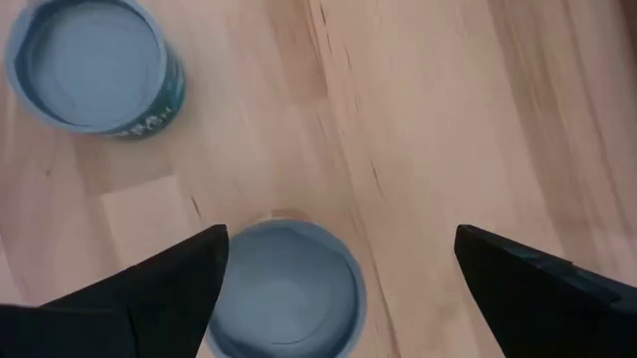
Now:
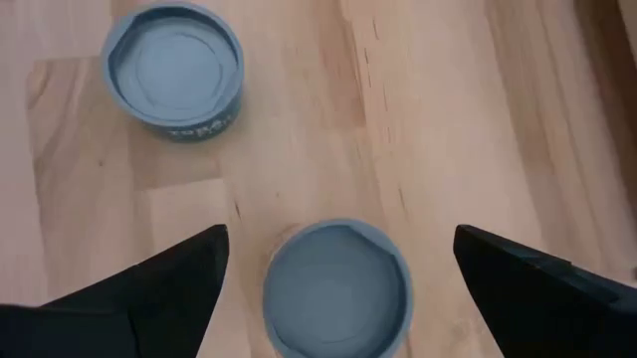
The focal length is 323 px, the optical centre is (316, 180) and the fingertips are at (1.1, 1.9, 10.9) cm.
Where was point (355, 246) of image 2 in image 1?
[302, 242]
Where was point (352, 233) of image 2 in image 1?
[293, 231]
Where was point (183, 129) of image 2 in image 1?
[115, 132]
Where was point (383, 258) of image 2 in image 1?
[334, 254]
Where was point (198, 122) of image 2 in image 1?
[129, 122]
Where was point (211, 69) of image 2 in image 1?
[135, 59]
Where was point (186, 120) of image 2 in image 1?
[116, 121]
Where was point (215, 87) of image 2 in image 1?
[143, 79]
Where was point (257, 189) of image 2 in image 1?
[213, 182]
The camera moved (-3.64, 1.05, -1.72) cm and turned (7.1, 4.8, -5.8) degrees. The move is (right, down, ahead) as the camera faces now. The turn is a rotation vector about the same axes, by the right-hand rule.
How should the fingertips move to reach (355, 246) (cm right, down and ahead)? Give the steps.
In image 1: (302, 242)
Lens distortion: small
Without the rotation = (302, 242) rotated by (-7.1, -4.8, 5.8) degrees = (265, 282)
Disparity in x = 265 - 355 = -90 px
Pixels from centre = 265 - 316 = -51 px
Depth = (focal length * move right - pixels from centre * move ahead) / disparity = (323 * (-3.64) - (-51) * (-1.72)) / (-90) = (-1175.72 - 87.72) / (-90) = -1263.44 / (-90) = 14.0 cm
Right of the camera = (x - centre x) * depth / focal length = (355 - 316) * 14.0 / 323 = 1.7 cm
Down from the camera = (y - centre y) * depth / focal length = (246 - 180) * 14.0 / 323 = 2.9 cm
From the fingertips = (right, down, depth) - fingertips = (1.7, 2.9, 14.0) - (1.1, 1.9, 10.9) = (0.6, 1.0, 3.1) cm
Would the fingertips close on that exact spot? no
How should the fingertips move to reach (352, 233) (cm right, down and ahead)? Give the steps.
In image 1: (293, 231)
Lens distortion: small
Without the rotation = (293, 231) rotated by (-7.1, -4.8, 5.8) degrees = (257, 270)
Disparity in x = 257 - 352 = -95 px
Pixels from centre = 257 - 316 = -59 px
Depth = (focal length * move right - pixels from centre * move ahead) / disparity = (323 * (-3.64) - (-59) * (-1.72)) / (-95) = (-1175.72 - 101.48) / (-95) = -1277.2 / (-95) = 13.4 cm
Right of the camera = (x - centre x) * depth / focal length = (352 - 316) * 13.4 / 323 = 1.5 cm
Down from the camera = (y - centre y) * depth / focal length = (233 - 180) * 13.4 / 323 = 2.2 cm
From the fingertips = (right, down, depth) - fingertips = (1.5, 2.2, 13.4) - (1.1, 1.9, 10.9) = (0.4, 0.3, 2.5) cm
Would the fingertips close on that exact spot? no
